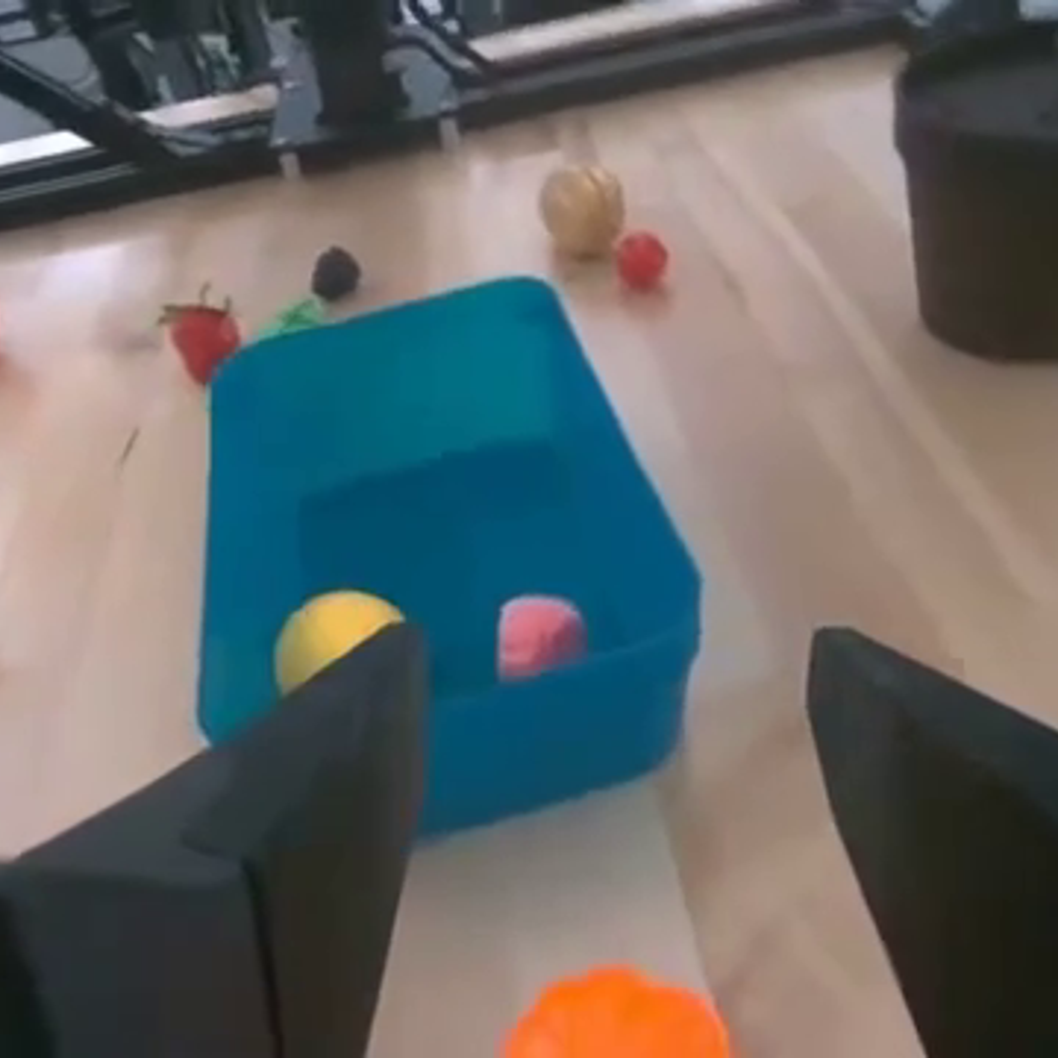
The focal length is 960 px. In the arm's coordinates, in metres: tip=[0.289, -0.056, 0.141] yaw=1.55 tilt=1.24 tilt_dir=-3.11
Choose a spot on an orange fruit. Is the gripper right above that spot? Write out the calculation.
Orange fruit: pixel (609, 1018)
Going straight down, the gripper lands: below the image
Error right in the image ≈ -0.014 m
Error up in the image ≈ 0.015 m
Image right, in the arm's axes = (cos(yaw), sin(yaw)) = (cos(1.55), sin(1.55)) = (0.021, 1.000)
Image up, in the arm's axes = (-sin(yaw), cos(yaw)) = (-1.000, 0.021)
Move = error right * image right + error up * image up = -0.014 * (0.021, 1.000) + 0.015 * (-1.000, 0.021) = (-0.015, -0.014) m
Goal = tip + move = (0.289, -0.056) + (-0.015, -0.014) = (0.274, -0.070) m
Distance to move = sqrt((-0.015)^2 + (-0.014)^2) = 0.021 m
Lined up (within 0.02 m)? 0.021 >= 0.02, so no
